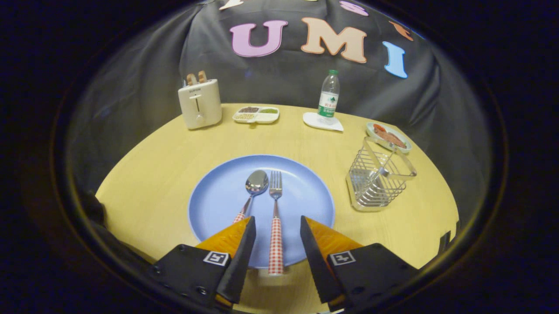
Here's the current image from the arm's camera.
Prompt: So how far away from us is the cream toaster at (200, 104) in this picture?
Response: Somewhere near 34.7 cm.

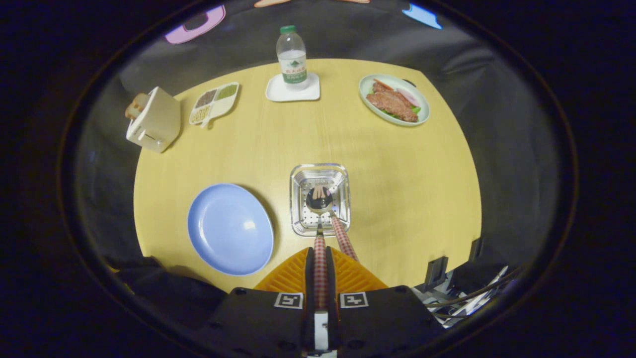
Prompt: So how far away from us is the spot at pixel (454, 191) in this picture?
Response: Somewhere near 30.7 cm.

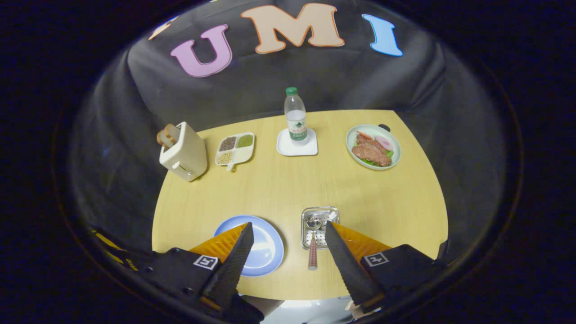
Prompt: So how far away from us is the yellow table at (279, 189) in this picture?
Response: Somewhere near 42.7 cm.

